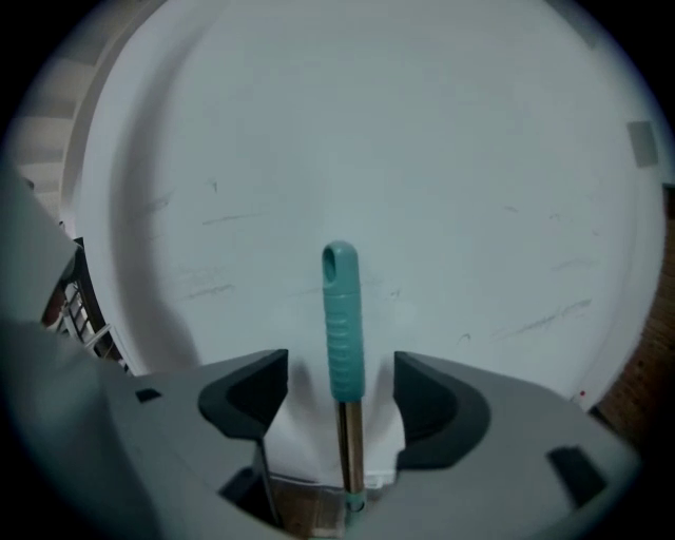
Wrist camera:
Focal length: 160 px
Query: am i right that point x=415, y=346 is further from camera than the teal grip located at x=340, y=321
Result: yes
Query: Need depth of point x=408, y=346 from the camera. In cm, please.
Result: 12.8 cm
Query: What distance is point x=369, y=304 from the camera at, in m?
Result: 0.122 m
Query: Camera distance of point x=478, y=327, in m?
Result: 0.119 m
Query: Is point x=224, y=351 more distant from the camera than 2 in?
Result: yes
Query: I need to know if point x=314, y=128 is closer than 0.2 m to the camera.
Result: yes
